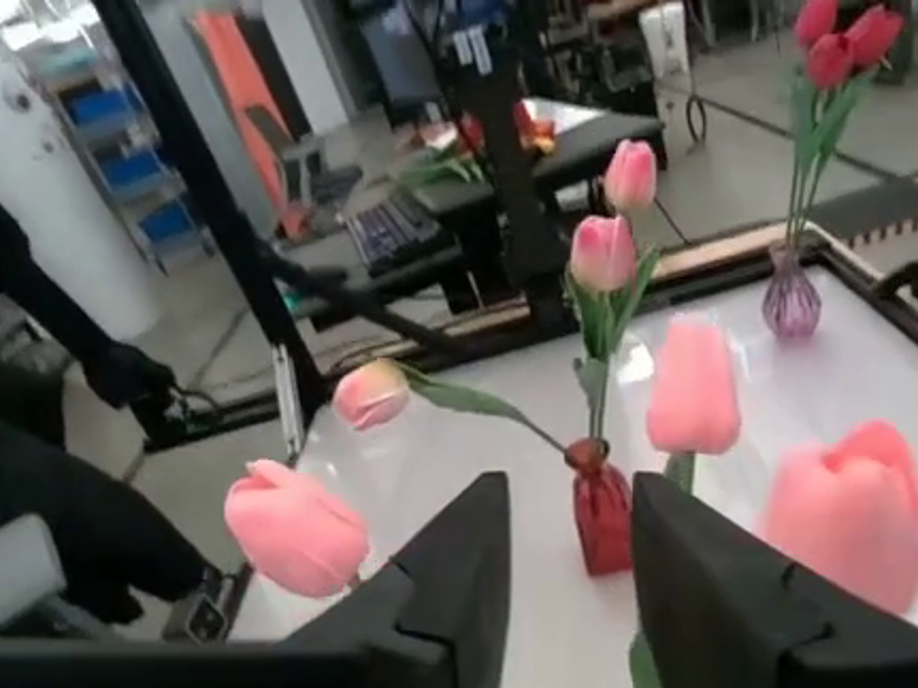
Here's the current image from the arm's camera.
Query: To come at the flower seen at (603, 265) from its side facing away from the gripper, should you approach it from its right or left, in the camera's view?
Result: right
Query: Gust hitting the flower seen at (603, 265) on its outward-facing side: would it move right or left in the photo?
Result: left
